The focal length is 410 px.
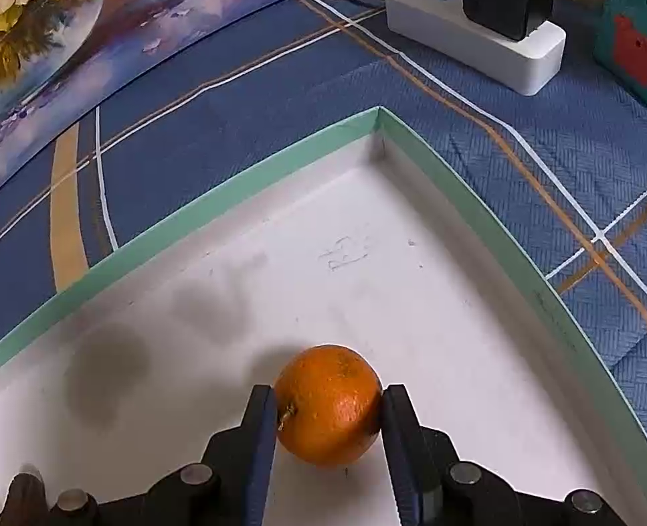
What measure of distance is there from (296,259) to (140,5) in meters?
0.250

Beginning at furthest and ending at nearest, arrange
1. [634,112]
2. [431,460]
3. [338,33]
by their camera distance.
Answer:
[338,33] > [634,112] > [431,460]

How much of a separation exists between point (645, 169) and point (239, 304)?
0.707 feet

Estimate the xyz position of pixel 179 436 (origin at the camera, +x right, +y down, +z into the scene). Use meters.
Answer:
(-0.060, 0.071, 0.152)

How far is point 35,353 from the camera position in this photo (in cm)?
17.7

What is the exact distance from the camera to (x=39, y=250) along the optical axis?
21.8cm

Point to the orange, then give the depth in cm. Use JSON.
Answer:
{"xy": [327, 405], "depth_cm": 11.1}

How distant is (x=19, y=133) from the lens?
0.263 meters

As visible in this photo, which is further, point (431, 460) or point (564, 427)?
point (564, 427)

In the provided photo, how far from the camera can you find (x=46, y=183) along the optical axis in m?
0.255

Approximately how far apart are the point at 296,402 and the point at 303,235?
0.086 m

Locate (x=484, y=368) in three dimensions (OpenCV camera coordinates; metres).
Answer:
(0.060, 0.038, 0.140)

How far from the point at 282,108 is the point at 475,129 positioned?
4.28 inches

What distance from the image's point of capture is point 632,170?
163 mm

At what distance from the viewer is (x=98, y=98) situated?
0.282 m

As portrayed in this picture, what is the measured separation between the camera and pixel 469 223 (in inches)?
5.93

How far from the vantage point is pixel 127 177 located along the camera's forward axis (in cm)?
22.6

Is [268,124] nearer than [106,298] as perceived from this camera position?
No
